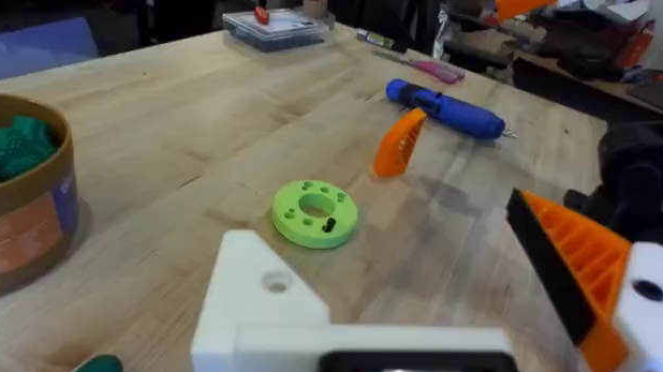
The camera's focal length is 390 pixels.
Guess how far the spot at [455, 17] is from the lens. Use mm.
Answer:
Estimated at 1826mm.
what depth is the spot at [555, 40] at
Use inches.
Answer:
Around 67.7in.
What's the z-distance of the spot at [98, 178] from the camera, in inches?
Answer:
Depth: 15.5in.
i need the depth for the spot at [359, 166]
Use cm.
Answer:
Close to 51.0cm.
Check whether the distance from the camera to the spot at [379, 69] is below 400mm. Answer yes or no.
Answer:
no
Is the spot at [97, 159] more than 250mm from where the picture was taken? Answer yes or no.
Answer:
yes
